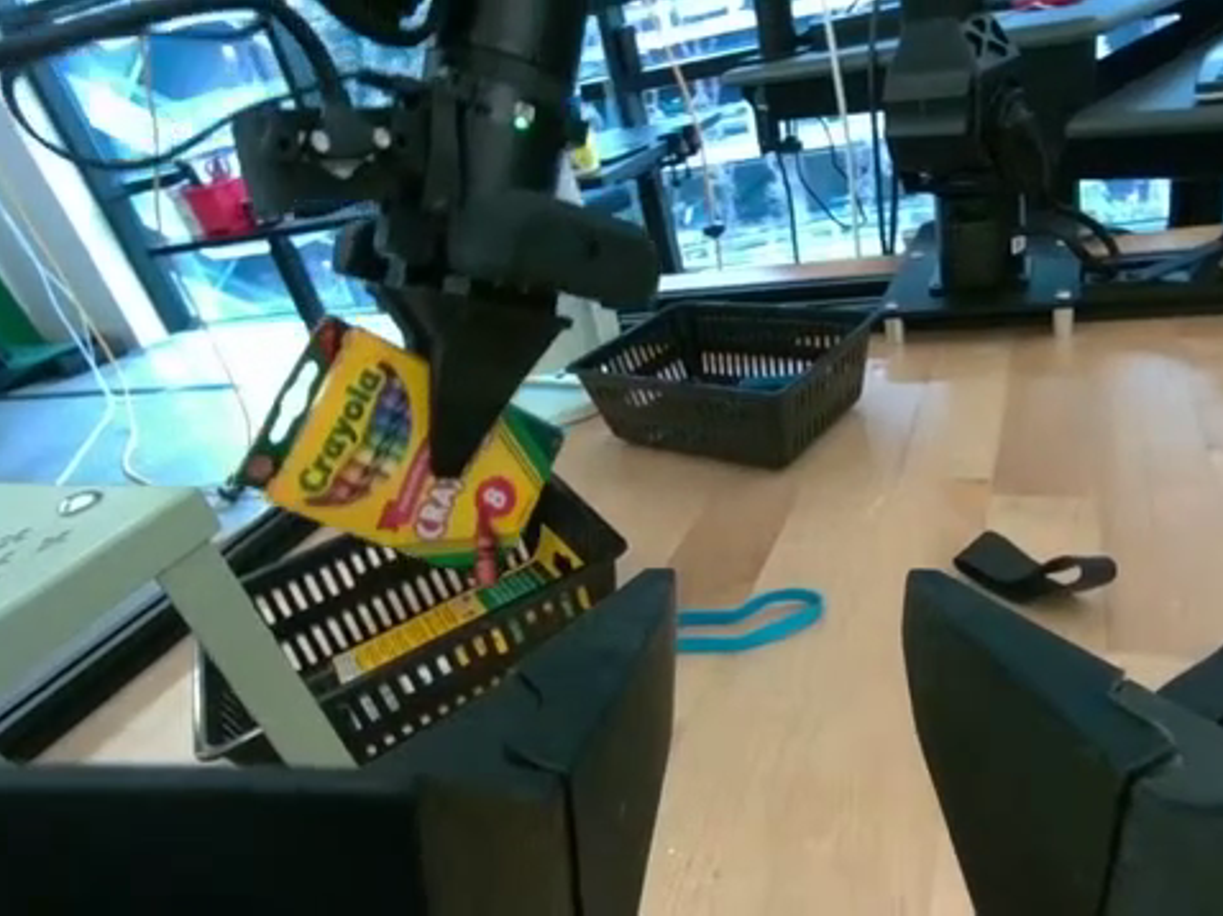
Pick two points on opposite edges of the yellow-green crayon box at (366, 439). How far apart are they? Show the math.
True size: about 10.5 cm
Edges: (280, 395), (525, 522)
Apparent size = sqrt((525 - 280)^2 + (522 - 395)^2) = 276 px
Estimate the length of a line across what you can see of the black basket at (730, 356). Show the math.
True size: about 16.3 cm
Edges: (579, 377), (860, 390)
Apparent size = sqrt((860 - 579)^2 + (390 - 377)^2) = 281 px
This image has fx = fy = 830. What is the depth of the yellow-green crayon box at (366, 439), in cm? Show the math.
Distance = focal length * true size / apparent size = 830 * 10.5 / 276 = 31.6 cm
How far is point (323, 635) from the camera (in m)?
0.363
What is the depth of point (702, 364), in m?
0.561
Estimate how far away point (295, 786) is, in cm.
3.5
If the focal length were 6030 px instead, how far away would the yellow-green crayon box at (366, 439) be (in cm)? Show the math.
Distance = focal length * true size / apparent size = 6030 * 10.5 / 276 = 229.4 cm
